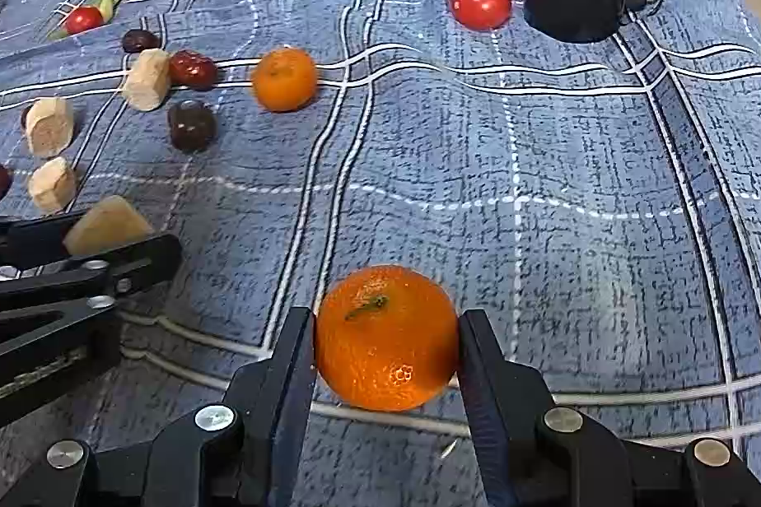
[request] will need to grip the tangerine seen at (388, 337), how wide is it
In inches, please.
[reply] 1.3in
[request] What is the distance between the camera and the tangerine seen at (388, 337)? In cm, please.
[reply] 10.5cm
